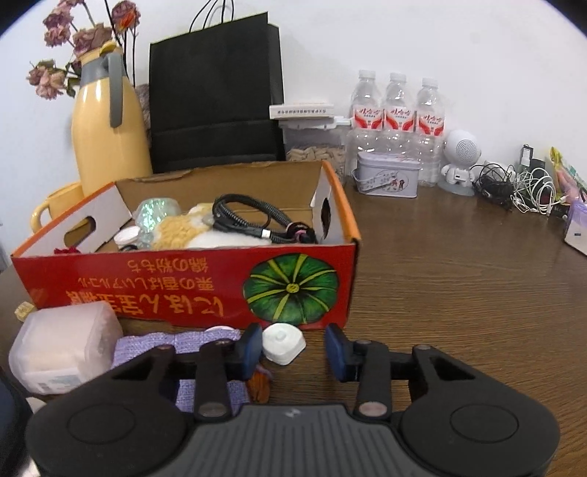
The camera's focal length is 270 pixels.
The brown worktop at (458,293) and pixel (153,372) sit about 24.1 centimetres from each other.
The depth of the brown worktop at (458,293) is 21.6 centimetres.
From the viewpoint, pixel (143,229) is farther than the lilac knitted pouch at (183,343) by approximately 9.3 centimetres.
The range from the camera to the red cardboard box at (191,289) is 16.9 centimetres.
Pixel (159,356) and pixel (351,237) differ in depth, and the closer of them is pixel (159,356).
In this image, the depth of pixel (218,133) is roughly 43.4 centimetres.
Pixel (191,330) lies at roughly 19.0 centimetres from the camera.
